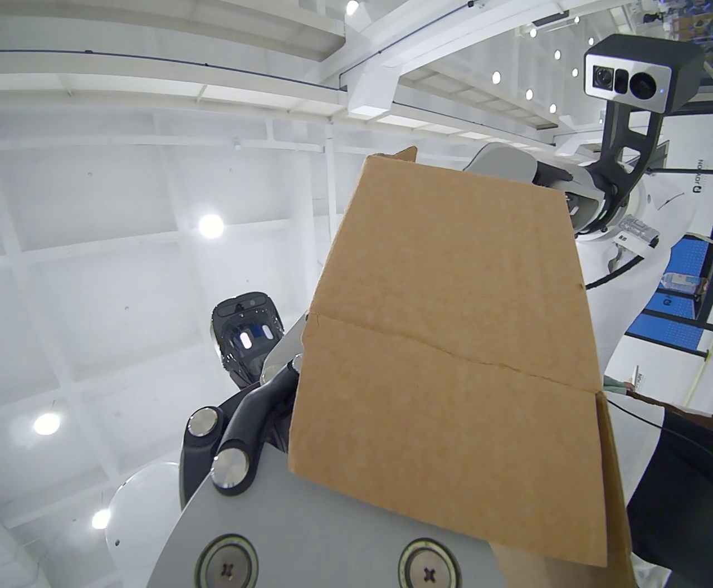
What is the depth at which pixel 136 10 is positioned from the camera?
3503 mm

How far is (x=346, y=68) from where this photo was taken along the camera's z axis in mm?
4702

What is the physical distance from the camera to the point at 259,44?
459.3 cm

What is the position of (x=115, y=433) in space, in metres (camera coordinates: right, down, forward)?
(-4.415, 2.899, 5.146)

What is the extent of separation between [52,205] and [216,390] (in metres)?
4.541

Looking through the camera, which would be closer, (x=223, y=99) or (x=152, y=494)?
(x=152, y=494)

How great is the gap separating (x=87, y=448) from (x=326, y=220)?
21.594 ft

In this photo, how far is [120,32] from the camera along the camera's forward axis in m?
3.692

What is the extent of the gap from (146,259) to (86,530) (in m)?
5.163

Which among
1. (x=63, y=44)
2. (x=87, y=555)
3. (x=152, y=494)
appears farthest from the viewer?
(x=87, y=555)

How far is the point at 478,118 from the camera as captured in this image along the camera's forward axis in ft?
23.473

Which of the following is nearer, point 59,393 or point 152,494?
point 152,494

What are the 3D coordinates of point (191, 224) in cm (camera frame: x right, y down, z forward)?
(-282.7, -120.6, 513.5)

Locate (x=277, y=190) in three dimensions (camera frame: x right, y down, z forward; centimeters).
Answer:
(-132.5, -206.2, 566.8)

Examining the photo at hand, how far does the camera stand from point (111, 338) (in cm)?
494.3

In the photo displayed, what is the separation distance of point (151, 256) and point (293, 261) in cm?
275.3

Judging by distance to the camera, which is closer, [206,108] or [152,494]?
[152,494]

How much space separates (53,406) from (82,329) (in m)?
1.505

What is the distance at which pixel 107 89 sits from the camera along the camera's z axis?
3.803m

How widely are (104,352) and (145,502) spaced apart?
6308mm

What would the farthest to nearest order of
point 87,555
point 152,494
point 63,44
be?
point 87,555
point 63,44
point 152,494

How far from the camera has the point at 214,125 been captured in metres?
4.834

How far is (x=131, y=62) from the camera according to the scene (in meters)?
3.420
